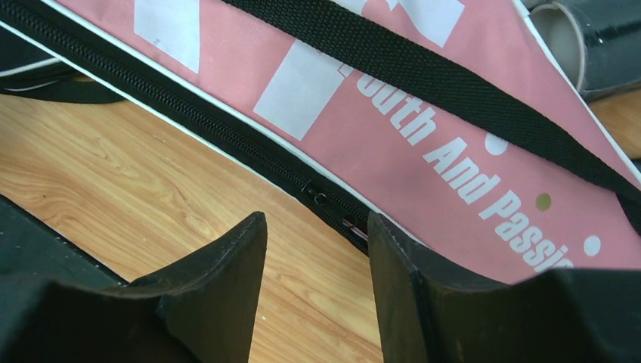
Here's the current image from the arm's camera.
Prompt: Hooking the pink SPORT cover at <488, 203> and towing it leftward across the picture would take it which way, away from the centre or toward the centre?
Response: toward the centre

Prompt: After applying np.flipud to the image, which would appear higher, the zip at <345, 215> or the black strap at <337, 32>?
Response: the zip

